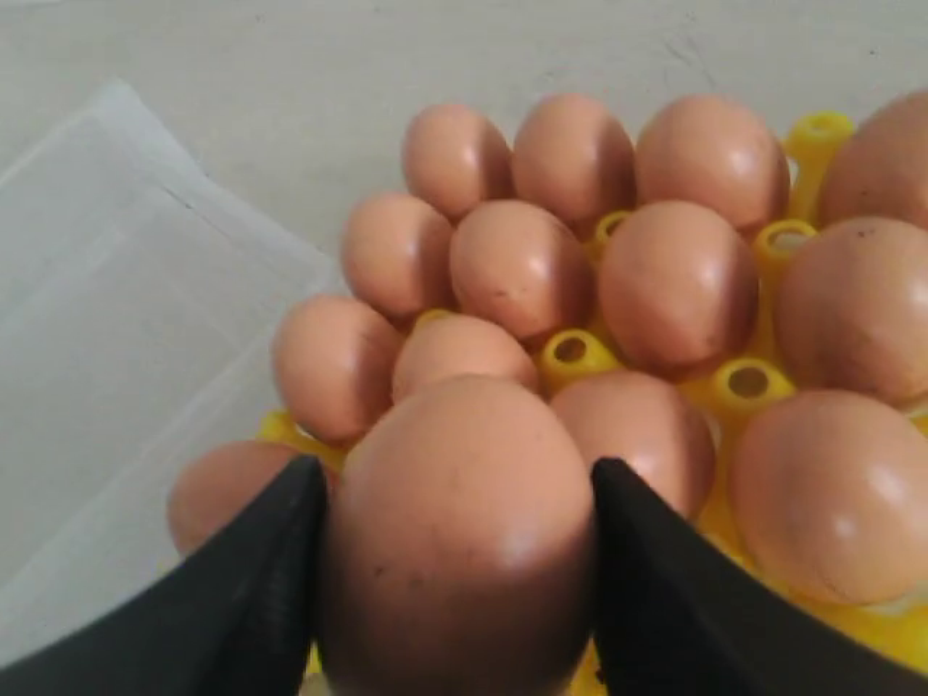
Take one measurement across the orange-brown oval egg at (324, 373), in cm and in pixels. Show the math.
Physical span ≈ 4.0 cm
Opposite edges: (289, 410), (381, 317)
Apparent span = sqrt((381 - 289)^2 + (410 - 317)^2) = 131 px
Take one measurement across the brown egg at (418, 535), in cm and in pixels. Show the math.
Physical span ≈ 3.8 cm
Opposite edges: (325, 535), (593, 535)
Apparent span = 593 - 325 = 268 px
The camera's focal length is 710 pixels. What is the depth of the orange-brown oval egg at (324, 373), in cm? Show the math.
Depth = focal length * physical span / apparent span = 710 * 4.0 / 131 = 21.7 cm
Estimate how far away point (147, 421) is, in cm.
31.7
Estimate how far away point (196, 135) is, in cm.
46.8
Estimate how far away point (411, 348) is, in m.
0.195
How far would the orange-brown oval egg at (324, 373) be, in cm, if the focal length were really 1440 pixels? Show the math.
Depth = focal length * physical span / apparent span = 1440 * 4.0 / 131 = 44.0 cm
